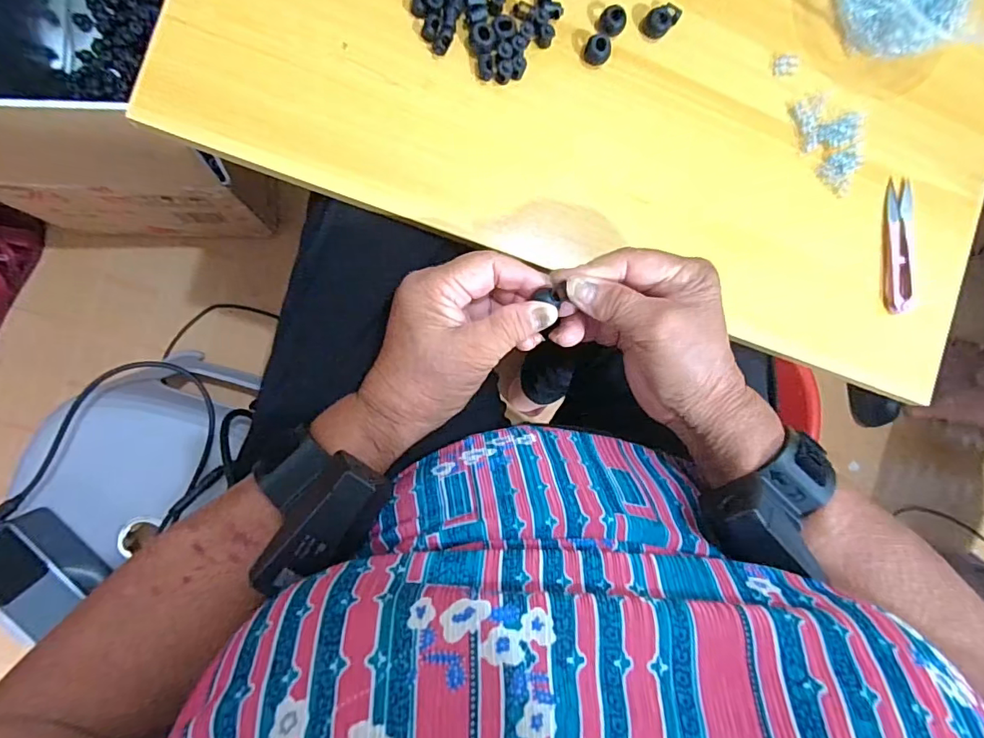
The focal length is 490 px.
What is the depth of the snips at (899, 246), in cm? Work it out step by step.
Edge pixels: (896, 181), (899, 314)
True size ≈ 10.1 cm
Size in the image = √((899 − 896)² + (314 − 181)²) = 133 px
Distance from the camera = focal length × true size / size in the image = 490 × 10.1 / 133 = 37.2 cm
